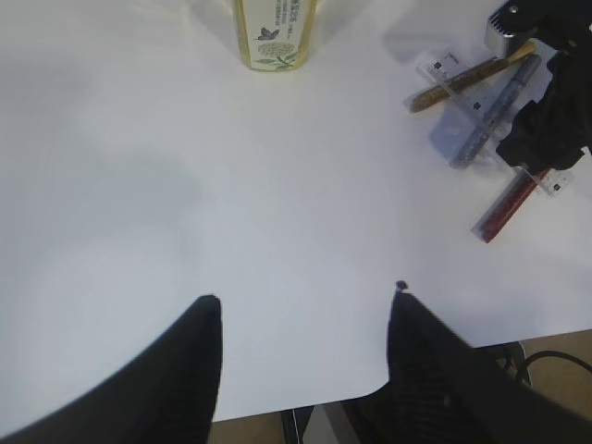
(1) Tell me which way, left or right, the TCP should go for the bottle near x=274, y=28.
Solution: Left.
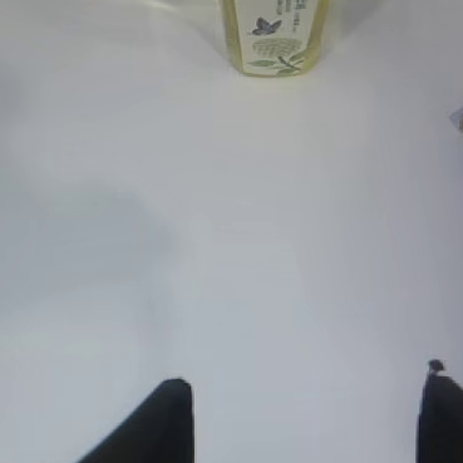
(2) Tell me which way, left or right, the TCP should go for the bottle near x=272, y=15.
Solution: Left.
